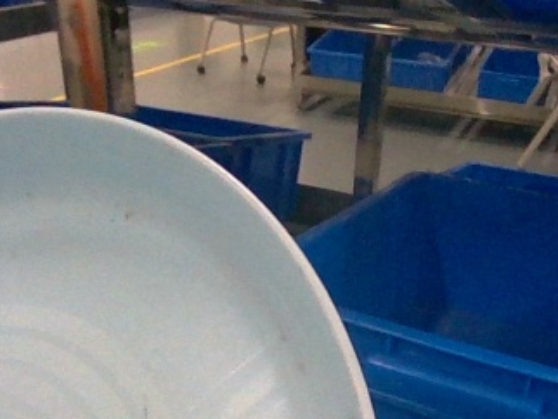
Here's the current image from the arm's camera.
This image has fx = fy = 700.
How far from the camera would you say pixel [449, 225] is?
831mm
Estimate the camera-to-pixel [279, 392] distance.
108mm
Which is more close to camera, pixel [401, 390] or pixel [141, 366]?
pixel [141, 366]
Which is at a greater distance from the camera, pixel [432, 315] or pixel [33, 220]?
pixel [432, 315]
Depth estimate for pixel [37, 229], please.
140mm
